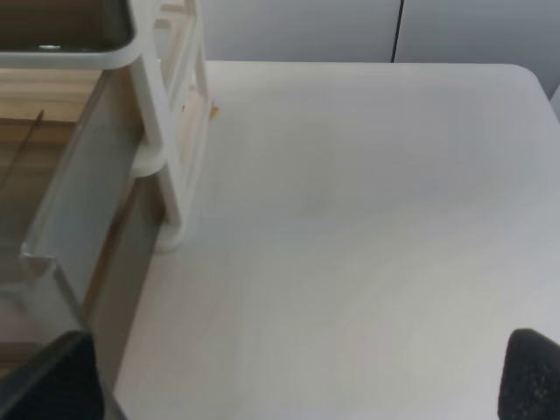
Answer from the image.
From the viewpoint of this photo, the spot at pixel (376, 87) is 603mm away.
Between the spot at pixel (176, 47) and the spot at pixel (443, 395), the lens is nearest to the spot at pixel (443, 395).
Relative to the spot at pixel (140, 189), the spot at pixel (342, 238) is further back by 72mm.
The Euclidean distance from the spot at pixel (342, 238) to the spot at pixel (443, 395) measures 150mm.
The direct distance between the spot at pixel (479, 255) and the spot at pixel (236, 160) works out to 239mm.
